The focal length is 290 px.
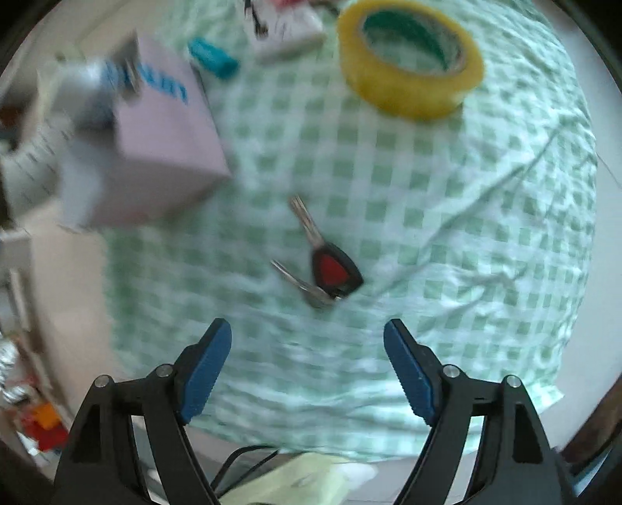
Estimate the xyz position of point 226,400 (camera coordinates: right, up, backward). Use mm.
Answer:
(-121, -192, -330)

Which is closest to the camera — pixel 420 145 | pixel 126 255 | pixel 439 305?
pixel 420 145

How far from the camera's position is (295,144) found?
0.230 meters

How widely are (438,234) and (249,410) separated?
0.330 metres

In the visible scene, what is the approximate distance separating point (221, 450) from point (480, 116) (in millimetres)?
566

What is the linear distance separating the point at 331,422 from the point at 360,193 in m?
0.280

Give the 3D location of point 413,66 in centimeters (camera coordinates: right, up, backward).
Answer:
(9.6, 18.9, -17.6)

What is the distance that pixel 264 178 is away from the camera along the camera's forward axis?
9.63 inches

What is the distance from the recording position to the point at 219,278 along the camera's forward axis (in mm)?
286

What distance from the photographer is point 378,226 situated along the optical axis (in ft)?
0.783

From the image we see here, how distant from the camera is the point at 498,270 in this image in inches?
8.76

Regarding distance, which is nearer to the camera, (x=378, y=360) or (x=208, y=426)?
(x=378, y=360)

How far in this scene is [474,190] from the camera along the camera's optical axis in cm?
20.5

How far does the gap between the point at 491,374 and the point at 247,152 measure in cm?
37.3

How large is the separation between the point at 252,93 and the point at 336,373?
0.323 m

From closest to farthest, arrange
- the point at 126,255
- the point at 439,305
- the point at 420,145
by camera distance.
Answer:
the point at 420,145, the point at 439,305, the point at 126,255

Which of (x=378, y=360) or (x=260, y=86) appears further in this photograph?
(x=378, y=360)

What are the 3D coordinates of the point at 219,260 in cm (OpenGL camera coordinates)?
(-10.1, 0.9, -28.0)

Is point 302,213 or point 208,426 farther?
point 208,426

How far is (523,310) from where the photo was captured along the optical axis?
8.89 inches

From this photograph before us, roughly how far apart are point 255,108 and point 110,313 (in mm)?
389

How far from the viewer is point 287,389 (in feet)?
1.013

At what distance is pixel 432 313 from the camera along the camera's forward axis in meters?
0.252
